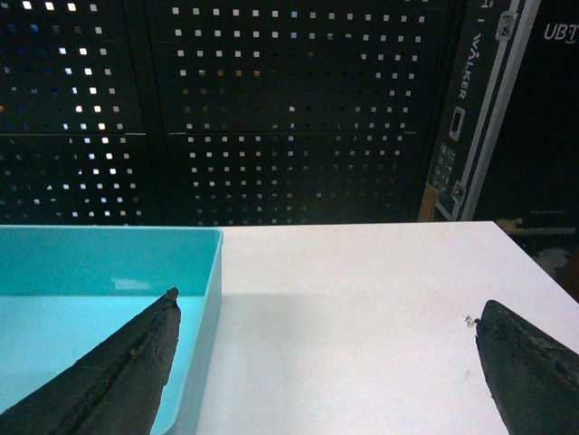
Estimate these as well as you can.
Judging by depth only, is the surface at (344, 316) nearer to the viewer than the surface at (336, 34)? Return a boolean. true
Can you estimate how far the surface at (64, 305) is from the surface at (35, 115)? 492 millimetres
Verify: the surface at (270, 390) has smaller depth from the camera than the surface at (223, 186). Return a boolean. true
